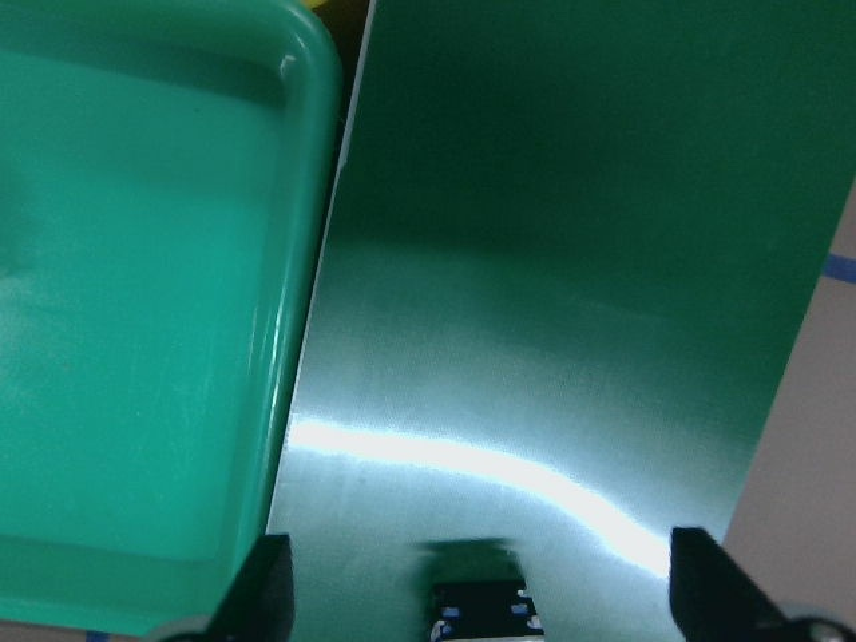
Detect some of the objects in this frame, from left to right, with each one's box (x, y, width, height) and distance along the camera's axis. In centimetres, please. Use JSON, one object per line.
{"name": "green plastic tray", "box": [0, 0, 340, 634], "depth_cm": 22.8}
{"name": "green board", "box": [270, 0, 586, 642], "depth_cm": 18.6}

